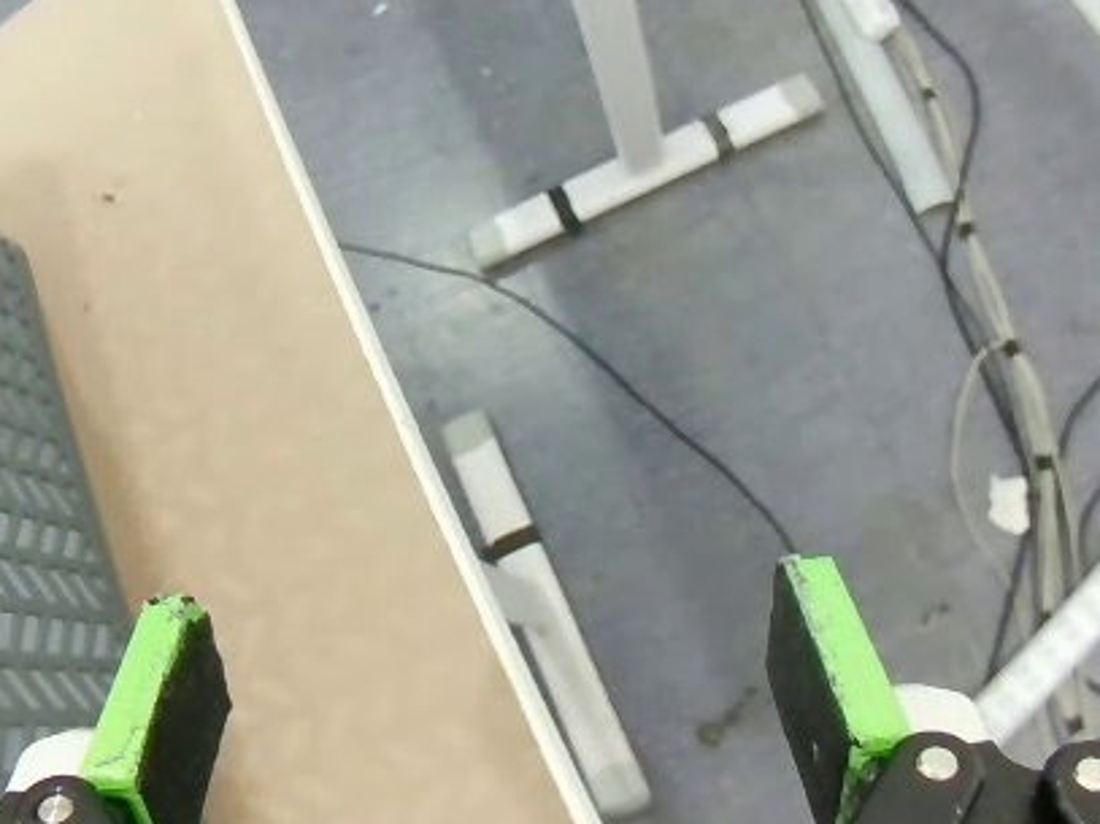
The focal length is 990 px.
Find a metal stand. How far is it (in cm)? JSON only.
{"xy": [520, 568], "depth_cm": 116.2}
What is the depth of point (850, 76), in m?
1.239
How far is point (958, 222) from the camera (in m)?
1.153
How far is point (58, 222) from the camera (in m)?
0.366
